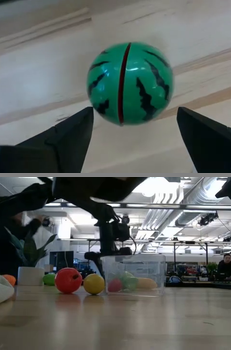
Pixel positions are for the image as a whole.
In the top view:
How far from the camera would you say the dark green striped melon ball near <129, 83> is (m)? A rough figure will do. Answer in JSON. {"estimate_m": 0.09}
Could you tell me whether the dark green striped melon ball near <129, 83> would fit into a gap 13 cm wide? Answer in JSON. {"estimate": true}
